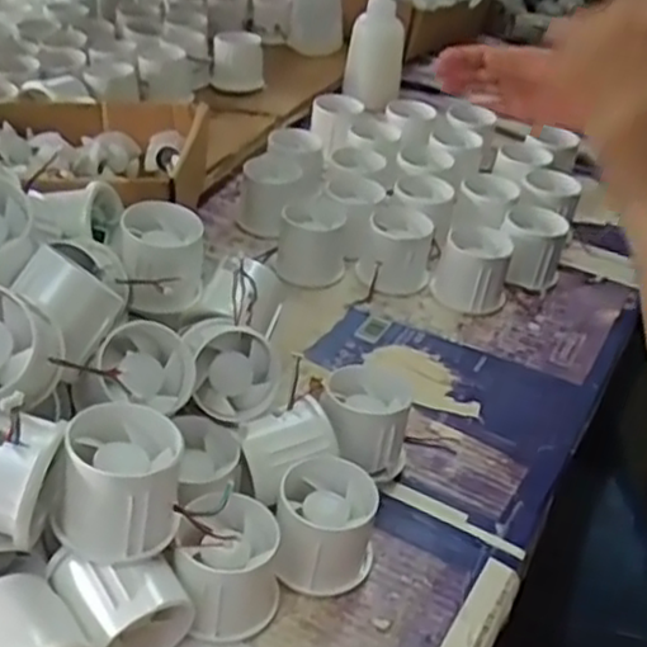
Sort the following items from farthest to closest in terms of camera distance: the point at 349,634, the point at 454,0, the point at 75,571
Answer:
the point at 454,0 → the point at 349,634 → the point at 75,571

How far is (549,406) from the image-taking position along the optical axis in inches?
23.21

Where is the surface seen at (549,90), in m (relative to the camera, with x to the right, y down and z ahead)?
(0.219, -0.225, 0.864)

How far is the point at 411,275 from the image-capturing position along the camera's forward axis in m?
0.679

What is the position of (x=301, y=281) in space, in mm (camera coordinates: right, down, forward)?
(-18, -33, 683)

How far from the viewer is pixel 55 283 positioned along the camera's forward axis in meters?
0.409

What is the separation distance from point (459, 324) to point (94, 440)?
353 mm

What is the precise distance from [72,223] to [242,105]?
493mm

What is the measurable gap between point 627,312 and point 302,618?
387 millimetres

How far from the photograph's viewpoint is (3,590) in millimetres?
357

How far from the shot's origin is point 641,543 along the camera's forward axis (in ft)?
2.164

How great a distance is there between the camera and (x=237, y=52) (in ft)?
3.113

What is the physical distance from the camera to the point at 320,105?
87.3 cm

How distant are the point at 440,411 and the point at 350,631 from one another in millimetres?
190

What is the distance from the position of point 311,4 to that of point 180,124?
372 mm

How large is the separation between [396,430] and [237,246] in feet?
0.970

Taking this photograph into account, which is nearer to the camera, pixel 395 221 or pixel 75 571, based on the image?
pixel 75 571

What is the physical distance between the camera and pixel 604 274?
0.753 meters

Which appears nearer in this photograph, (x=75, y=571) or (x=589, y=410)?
(x=75, y=571)

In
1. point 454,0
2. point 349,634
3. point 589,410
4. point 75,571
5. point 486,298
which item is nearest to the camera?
point 75,571

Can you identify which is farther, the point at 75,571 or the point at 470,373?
the point at 470,373

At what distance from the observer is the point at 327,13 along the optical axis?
106.2cm

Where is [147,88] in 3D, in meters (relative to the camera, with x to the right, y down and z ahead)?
(-0.182, -0.242, 0.893)
